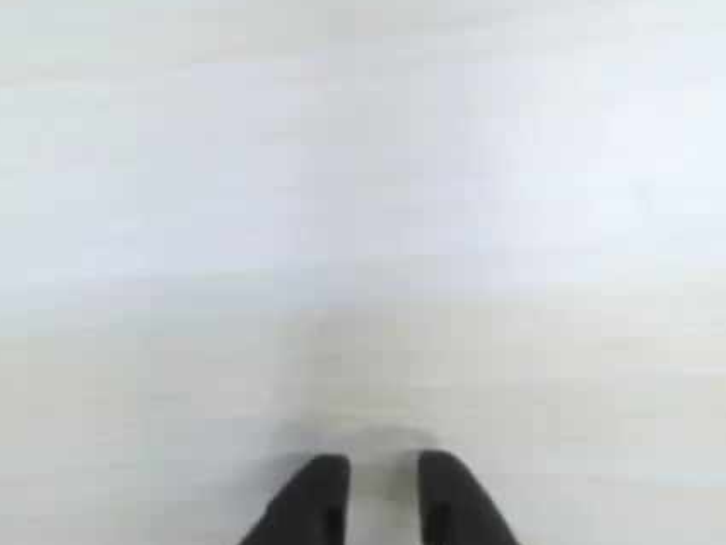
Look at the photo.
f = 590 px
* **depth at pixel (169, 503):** 12.7 cm
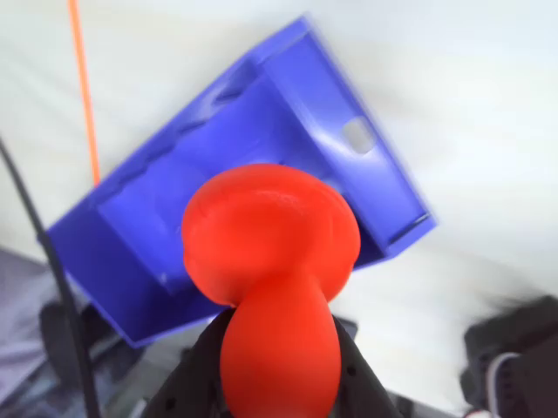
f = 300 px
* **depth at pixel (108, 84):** 24.3 cm
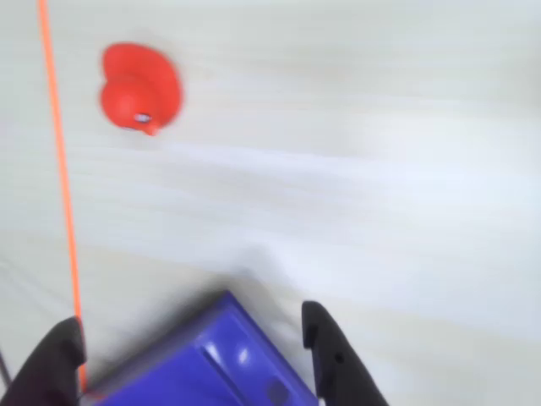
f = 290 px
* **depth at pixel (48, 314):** 27.3 cm
